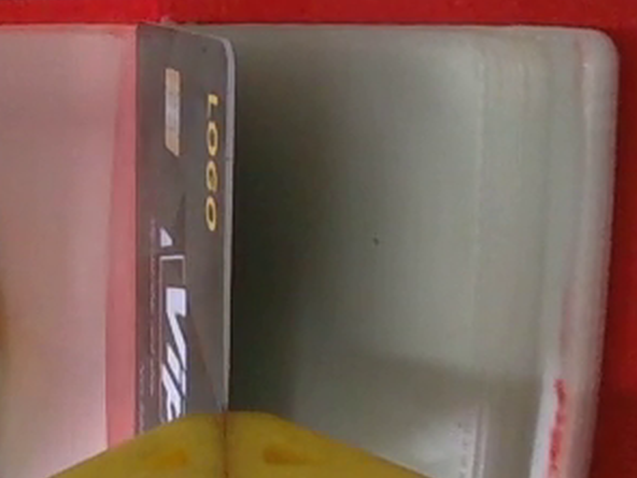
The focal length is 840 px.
Give the depth of the surface at <13, 328> relative to the camera. 173 mm
Give the depth of the surface at <334, 466> relative to the camera. 80 mm
Give the depth of the surface at <569, 158> relative to the camera. 90 mm
Give the depth of the surface at <263, 349> relative to the camera. 120 mm
